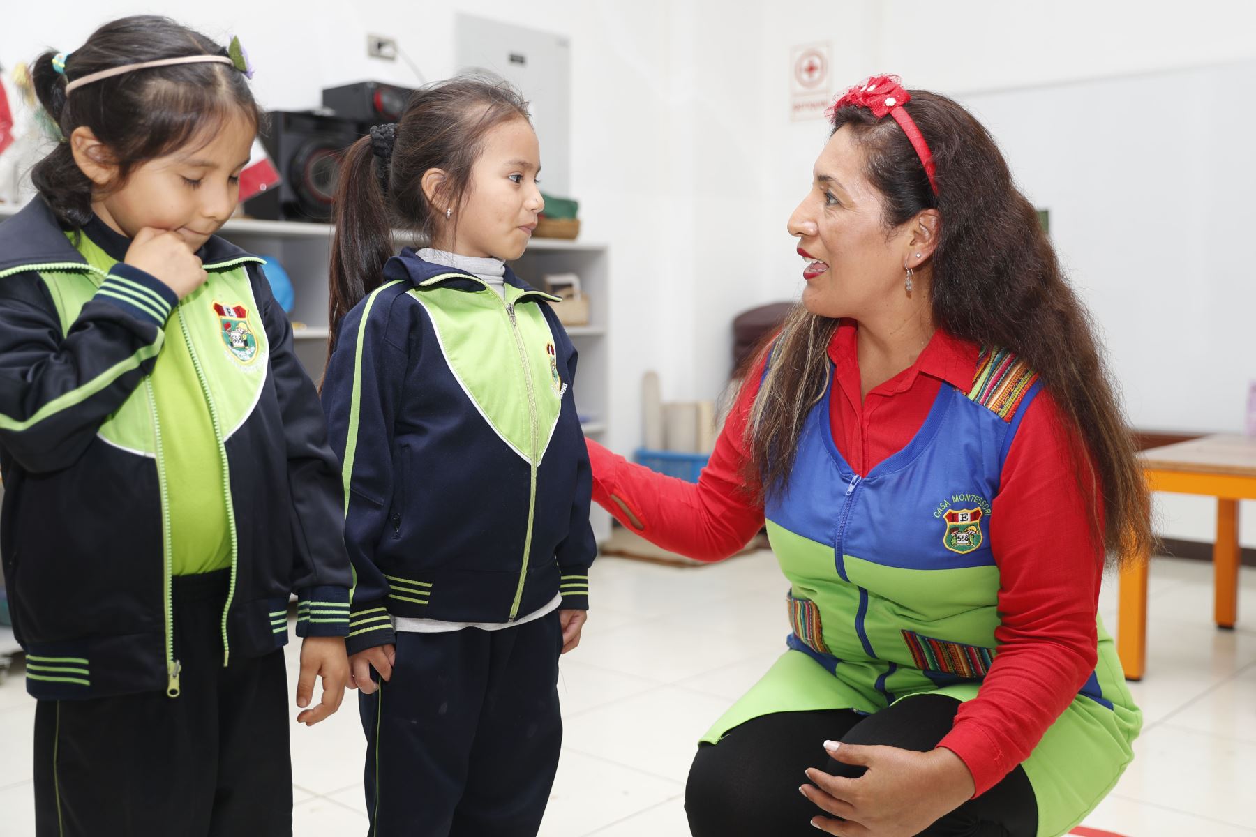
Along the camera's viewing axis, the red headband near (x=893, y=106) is 1.86 m out.
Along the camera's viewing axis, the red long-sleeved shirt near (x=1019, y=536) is 1.77 m out.
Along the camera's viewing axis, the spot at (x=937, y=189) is 1.84 m out.
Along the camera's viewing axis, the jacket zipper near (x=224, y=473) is 1.60 m out.
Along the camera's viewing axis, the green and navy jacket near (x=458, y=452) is 1.84 m out.
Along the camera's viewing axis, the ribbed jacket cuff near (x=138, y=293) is 1.53 m out.
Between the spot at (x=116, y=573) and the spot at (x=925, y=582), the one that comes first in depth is the spot at (x=116, y=573).
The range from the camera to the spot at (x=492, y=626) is 1.87 m.
